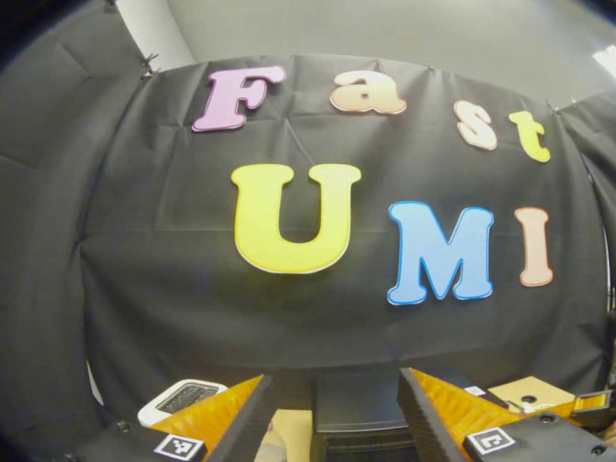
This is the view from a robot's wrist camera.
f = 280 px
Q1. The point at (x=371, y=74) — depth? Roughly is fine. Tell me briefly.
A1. Maybe 787 millimeters.

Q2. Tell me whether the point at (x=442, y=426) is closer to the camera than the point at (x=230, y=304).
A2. yes

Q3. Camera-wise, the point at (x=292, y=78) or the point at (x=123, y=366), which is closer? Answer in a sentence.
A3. It looks like the point at (x=123, y=366) is nearer.

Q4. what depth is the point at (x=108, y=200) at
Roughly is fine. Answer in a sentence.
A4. The camera is 690 millimeters from the point at (x=108, y=200).

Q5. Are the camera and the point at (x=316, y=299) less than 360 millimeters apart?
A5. no

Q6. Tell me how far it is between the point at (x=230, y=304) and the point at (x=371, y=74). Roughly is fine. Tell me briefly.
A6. approx 949 millimeters

